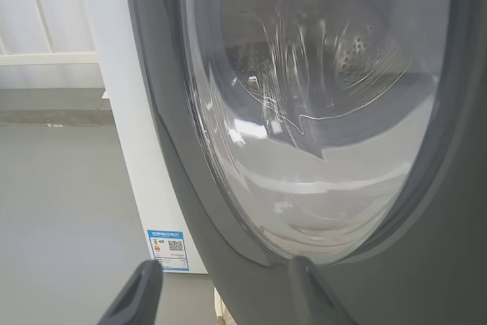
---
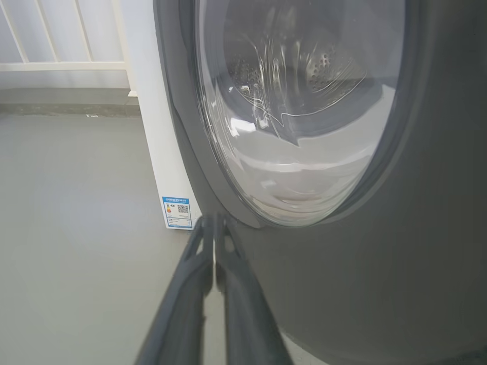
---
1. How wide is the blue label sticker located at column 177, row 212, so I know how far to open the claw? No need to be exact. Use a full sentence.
The real-world width of the blue label sticker located at column 177, row 212 is close to 7 centimetres.
